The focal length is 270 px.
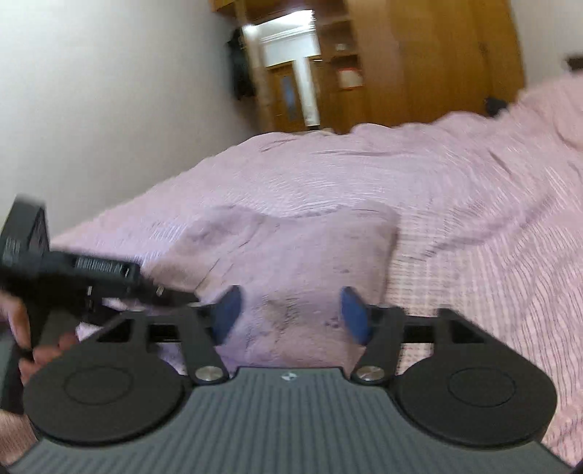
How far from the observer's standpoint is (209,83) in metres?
2.538

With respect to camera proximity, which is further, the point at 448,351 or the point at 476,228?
the point at 476,228

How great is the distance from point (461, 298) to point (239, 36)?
317.0 centimetres

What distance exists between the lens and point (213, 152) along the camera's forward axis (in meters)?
2.707

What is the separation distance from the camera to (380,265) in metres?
0.233

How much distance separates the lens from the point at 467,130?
0.895 metres

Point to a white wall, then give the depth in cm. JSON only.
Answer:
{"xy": [109, 91], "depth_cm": 155.5}

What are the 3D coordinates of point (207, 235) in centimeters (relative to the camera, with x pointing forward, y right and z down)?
(33.9, -10.4, 0.7)

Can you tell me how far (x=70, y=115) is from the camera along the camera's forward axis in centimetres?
130.5

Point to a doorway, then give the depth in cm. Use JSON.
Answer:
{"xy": [291, 65], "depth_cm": 598.4}

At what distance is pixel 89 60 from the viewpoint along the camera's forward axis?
131.9 centimetres

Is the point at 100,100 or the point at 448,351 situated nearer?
the point at 448,351

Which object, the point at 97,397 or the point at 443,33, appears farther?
the point at 443,33

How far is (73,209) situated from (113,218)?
1.295 m

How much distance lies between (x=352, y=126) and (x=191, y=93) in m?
1.649

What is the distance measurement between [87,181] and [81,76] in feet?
2.627

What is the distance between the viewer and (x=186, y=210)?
56.5cm

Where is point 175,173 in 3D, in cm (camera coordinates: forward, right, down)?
(227.3, -102.0, -50.4)

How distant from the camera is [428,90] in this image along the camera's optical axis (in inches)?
79.62
